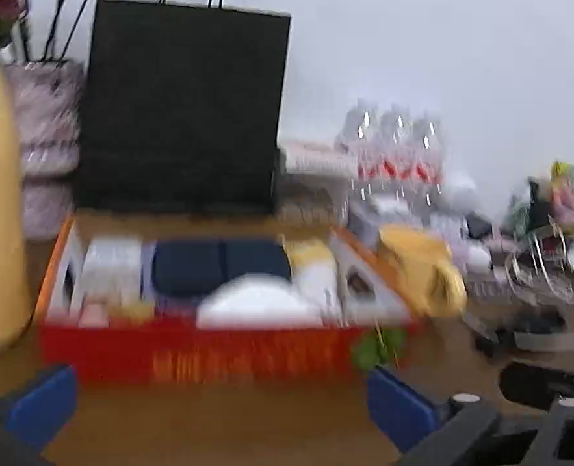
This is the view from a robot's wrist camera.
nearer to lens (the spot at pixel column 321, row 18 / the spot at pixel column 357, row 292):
The spot at pixel column 357, row 292.
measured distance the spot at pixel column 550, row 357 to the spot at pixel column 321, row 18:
0.568m.
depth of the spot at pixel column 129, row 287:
0.467m.
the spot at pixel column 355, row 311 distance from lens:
0.511m.
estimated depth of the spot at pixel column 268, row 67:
0.588m.
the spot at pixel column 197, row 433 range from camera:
0.331m.
